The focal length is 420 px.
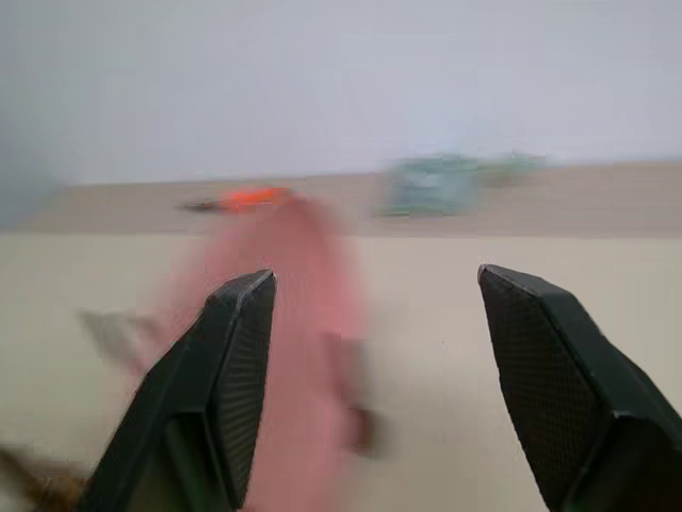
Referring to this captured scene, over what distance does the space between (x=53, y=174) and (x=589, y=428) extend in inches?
38.54

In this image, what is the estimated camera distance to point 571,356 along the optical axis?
0.063 meters

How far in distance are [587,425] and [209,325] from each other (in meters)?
0.060

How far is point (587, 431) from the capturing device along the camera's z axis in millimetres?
60

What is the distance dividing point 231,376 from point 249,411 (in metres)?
0.014

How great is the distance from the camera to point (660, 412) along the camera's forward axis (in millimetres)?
57

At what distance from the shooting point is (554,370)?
67 mm

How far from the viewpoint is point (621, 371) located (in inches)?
2.40

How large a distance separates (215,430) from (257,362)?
2.1 centimetres

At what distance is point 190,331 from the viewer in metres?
0.072

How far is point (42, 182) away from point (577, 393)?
1005 millimetres

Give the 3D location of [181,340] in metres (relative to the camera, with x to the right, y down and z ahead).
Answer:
(-0.025, 0.014, 0.068)

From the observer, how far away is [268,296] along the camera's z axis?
0.093m

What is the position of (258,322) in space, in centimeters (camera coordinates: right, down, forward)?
(-1.5, 1.3, 8.3)

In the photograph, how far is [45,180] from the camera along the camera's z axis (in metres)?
0.828

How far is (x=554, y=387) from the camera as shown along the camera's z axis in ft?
0.220

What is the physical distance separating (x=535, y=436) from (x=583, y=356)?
0.064 feet

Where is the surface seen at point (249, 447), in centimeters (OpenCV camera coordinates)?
(-1.6, 3.5, 7.6)
